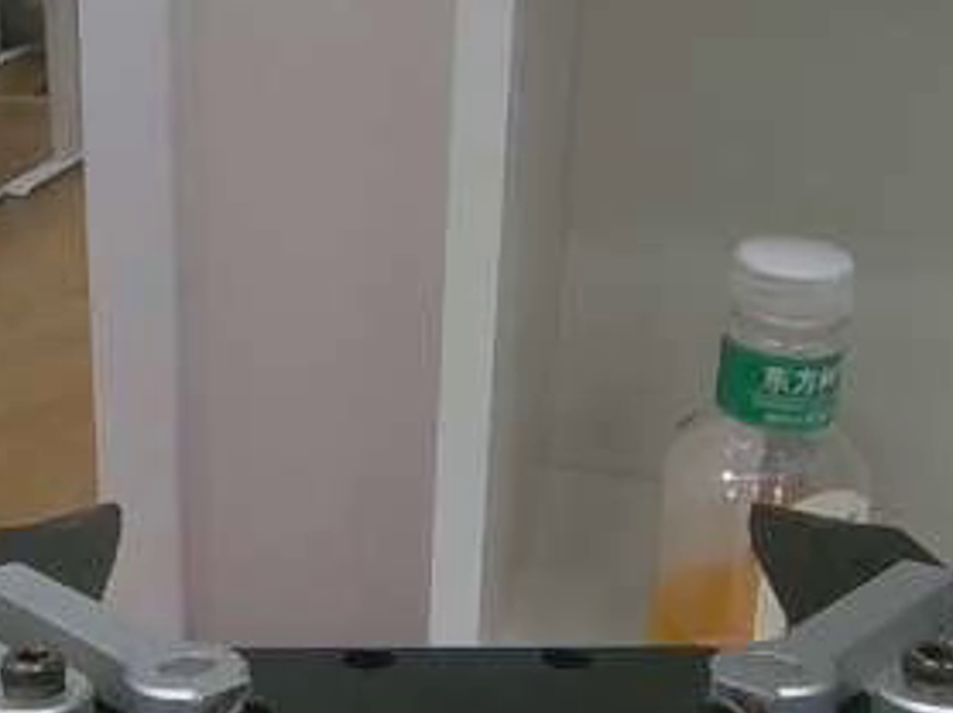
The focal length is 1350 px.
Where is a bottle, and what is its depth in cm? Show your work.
Position in the image: (769, 443)
Endpoints: (678, 435), (855, 453)
Size in pixels = √((855 − 678)² + (453 − 435)²) = 178 px
Actual size ≈ 5.9 cm
Distance from the camera = focal length × actual size / size in pixels = 1350 × 5.9 / 178 = 44.7 cm
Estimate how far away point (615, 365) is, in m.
0.70
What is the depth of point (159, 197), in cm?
72.3
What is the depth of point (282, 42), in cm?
70.0
